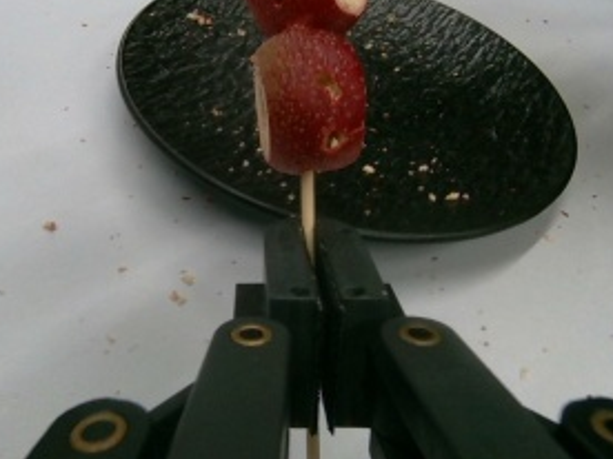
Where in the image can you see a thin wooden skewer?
(305, 202)

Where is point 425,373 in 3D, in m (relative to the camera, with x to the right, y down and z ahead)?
(0.015, 0.019, 0.064)

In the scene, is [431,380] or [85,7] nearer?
[431,380]

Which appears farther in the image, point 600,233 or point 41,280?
point 600,233

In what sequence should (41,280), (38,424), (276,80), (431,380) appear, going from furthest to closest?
(41,280) > (38,424) > (276,80) > (431,380)

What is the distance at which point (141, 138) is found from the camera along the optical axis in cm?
20.0

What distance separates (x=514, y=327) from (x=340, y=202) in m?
0.074

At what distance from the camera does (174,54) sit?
217mm

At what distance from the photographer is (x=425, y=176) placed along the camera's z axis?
7.91 inches

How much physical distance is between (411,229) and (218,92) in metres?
0.107

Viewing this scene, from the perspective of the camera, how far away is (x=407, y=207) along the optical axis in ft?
0.591

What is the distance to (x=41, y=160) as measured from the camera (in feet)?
0.592

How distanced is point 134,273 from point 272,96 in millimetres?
95

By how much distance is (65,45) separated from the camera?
235mm

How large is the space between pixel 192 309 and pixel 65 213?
0.200 ft

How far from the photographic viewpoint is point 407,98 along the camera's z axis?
24.4 centimetres

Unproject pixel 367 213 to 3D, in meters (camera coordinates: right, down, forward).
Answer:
(0.021, -0.005, 0.170)

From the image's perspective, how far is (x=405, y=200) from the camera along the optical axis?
185 millimetres
